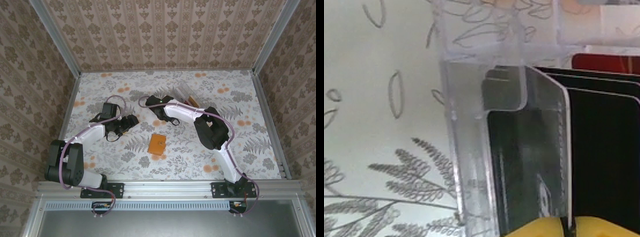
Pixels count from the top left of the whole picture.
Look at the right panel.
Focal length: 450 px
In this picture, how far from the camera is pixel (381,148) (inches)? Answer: 5.2in.
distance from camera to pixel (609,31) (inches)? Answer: 6.9in.
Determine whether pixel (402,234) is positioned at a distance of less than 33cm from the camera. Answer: Yes.
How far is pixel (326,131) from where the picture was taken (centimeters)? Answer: 12.3cm.
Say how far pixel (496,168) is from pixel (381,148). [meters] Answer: 0.033m.
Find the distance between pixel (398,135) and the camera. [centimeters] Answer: 13.5cm.
